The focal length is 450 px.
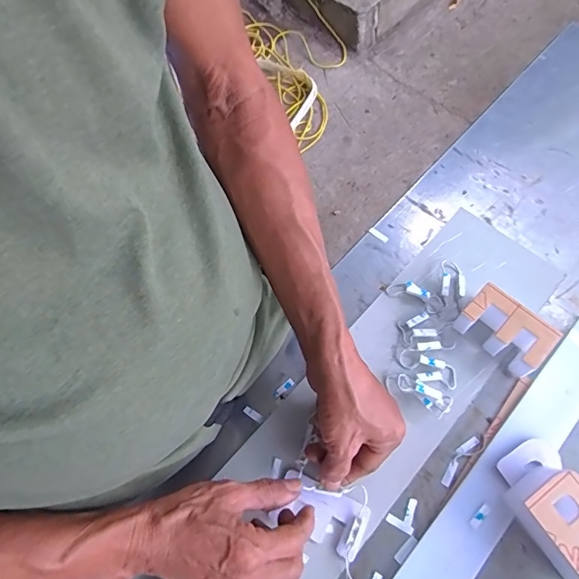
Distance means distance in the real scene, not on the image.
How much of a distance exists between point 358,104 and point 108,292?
62.65 inches

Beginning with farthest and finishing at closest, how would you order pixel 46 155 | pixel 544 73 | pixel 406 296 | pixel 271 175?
pixel 544 73, pixel 406 296, pixel 271 175, pixel 46 155

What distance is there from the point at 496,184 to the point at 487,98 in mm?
1305

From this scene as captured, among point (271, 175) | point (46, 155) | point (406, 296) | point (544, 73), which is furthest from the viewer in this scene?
point (544, 73)

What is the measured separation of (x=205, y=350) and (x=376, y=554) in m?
0.263

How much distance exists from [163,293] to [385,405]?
0.706 feet

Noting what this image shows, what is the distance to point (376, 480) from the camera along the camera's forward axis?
1.351ft

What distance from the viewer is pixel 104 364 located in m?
0.247

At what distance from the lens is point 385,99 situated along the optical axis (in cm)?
163.7

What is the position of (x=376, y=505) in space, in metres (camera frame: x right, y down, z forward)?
(0.080, 0.197, 0.413)

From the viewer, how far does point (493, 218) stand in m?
0.535

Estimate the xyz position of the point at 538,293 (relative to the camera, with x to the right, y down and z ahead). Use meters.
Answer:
(0.273, 0.004, 0.491)

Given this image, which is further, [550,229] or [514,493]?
[550,229]

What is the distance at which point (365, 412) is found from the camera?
0.359 metres

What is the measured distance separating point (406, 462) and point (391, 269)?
20.5cm

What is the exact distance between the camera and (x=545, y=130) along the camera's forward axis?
58.0 centimetres

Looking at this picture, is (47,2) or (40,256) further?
(40,256)

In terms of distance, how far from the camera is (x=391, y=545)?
40.7 cm

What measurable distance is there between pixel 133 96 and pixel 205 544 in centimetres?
29.5

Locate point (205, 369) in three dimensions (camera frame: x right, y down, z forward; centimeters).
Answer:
(-5.5, 5.3, 29.8)

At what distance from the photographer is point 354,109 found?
64.59 inches

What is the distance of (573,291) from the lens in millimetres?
491

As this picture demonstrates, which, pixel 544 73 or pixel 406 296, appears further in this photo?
pixel 544 73
